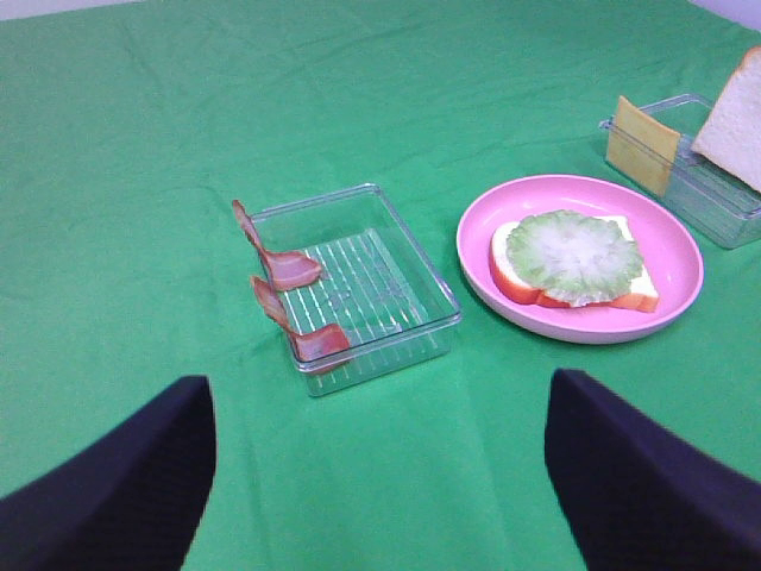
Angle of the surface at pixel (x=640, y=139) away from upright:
2 deg
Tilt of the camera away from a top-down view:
45 deg
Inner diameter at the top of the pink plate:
7.8 inches
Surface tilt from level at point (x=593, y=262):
3 deg
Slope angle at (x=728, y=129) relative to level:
81 deg
